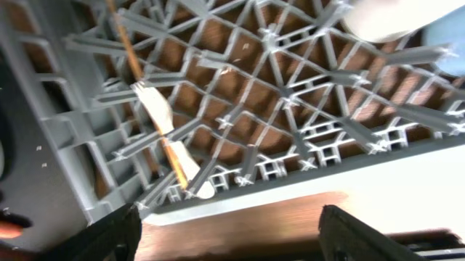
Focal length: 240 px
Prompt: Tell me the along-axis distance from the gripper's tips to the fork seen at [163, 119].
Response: Approx. 173 millimeters

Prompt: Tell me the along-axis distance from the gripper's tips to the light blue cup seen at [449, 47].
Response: Approx. 93 millimeters

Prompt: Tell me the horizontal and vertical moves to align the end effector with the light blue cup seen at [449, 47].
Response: 145 millimeters right; 57 millimeters up

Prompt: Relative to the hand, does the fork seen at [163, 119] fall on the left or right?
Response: Left

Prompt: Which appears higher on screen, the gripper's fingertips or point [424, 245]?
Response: The gripper's fingertips

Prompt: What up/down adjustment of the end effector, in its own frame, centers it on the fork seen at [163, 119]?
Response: 27 millimeters down

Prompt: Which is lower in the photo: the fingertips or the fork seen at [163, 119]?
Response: The fingertips

